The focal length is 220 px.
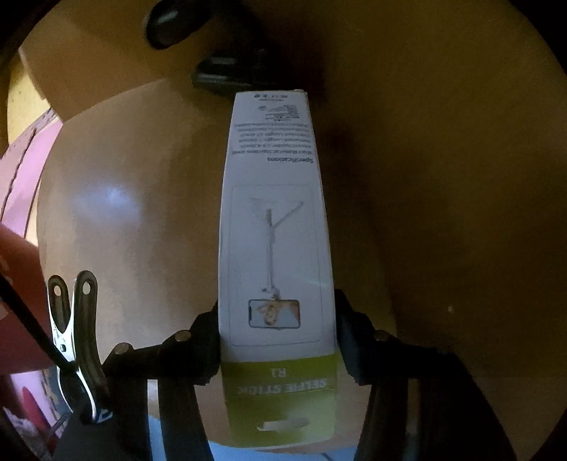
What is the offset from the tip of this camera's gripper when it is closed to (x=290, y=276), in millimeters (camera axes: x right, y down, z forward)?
(2, -20, -36)

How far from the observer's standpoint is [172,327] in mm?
123

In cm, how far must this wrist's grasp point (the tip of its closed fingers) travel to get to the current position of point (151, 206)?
12.2

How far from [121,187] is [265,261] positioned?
0.506 ft

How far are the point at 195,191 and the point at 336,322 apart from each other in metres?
0.132

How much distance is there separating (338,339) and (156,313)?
11.6cm

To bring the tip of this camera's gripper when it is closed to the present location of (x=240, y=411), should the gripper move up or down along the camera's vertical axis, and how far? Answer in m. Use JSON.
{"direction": "down", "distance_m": 0.041}

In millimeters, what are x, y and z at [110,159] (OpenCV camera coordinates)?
(-173, -78, 155)

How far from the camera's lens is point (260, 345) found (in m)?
0.084

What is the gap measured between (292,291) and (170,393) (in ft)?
0.209

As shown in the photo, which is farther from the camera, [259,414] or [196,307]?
[196,307]

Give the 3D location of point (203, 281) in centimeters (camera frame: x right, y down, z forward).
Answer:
(-5.2, 2.8, 13.4)

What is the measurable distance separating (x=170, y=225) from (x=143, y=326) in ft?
0.249

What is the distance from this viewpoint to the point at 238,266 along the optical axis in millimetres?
93

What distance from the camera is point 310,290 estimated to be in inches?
3.63

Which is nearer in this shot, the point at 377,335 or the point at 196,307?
the point at 377,335

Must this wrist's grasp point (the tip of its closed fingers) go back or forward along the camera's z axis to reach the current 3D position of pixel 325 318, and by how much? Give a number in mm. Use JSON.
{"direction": "back", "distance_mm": 40}

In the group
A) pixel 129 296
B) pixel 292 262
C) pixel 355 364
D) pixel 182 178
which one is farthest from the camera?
pixel 182 178

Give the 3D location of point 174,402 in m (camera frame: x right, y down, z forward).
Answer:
(-0.033, 0.049, 0.045)

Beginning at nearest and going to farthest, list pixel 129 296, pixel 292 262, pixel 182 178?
pixel 292 262, pixel 129 296, pixel 182 178

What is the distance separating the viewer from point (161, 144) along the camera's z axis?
0.164 m

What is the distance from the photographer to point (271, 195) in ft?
0.343

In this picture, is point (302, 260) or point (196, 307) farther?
point (196, 307)

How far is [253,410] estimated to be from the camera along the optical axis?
0.242 feet

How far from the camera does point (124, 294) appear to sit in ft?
0.404

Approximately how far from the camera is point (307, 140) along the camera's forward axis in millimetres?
117
